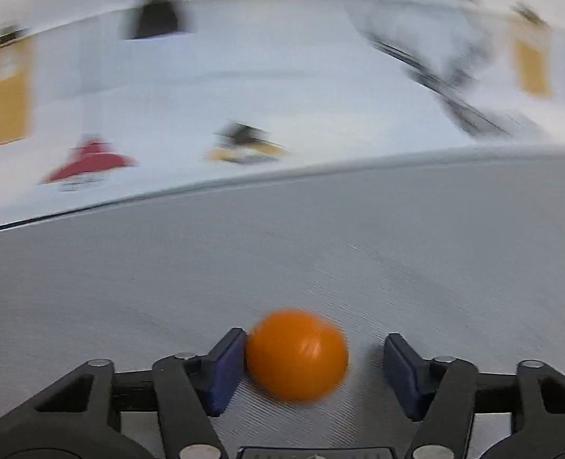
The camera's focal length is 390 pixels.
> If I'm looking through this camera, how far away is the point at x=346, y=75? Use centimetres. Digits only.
38.4
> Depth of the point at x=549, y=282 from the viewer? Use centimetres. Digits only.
18.7
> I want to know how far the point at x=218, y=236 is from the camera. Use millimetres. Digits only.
232
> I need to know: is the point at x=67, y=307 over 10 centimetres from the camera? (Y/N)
Y.
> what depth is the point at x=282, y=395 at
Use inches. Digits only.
4.9
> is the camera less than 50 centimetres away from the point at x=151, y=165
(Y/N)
Y.
